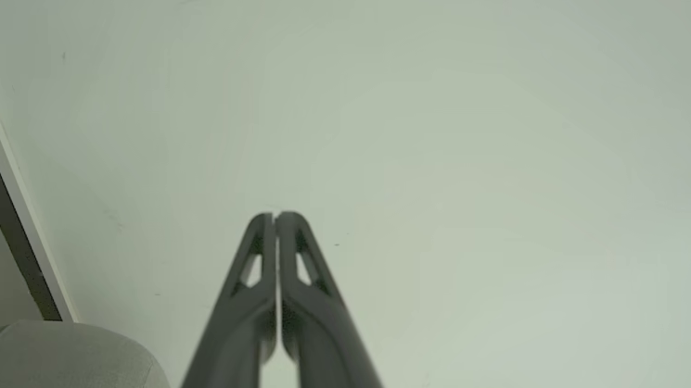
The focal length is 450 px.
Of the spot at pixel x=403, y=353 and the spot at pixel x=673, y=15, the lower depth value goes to the spot at pixel x=673, y=15.
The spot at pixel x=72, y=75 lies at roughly 0.580 meters from the camera.
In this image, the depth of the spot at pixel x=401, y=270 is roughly 0.874 meters.
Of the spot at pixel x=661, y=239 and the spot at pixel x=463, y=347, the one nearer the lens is the spot at pixel x=661, y=239.
